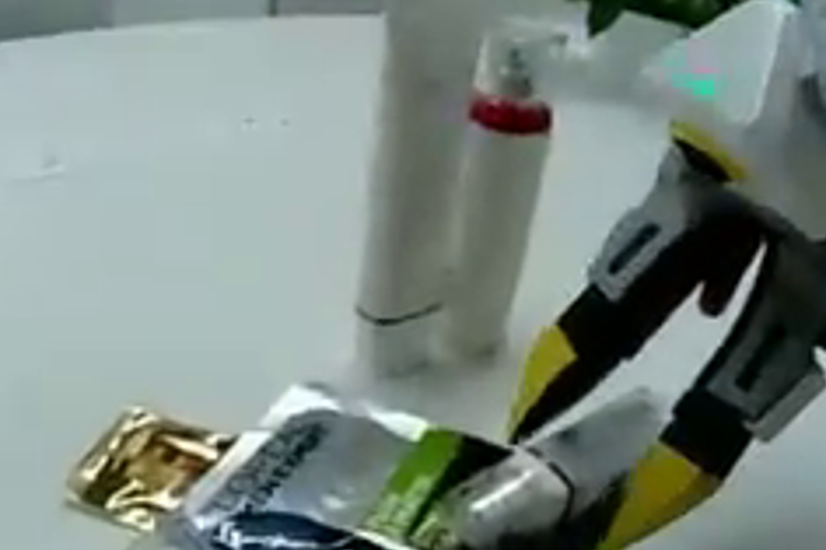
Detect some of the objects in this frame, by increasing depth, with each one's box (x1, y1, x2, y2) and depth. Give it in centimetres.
gold foil packet: [66, 406, 234, 532]; 28.4 cm
white cylindrical bottle: [444, 25, 556, 357]; 32.3 cm

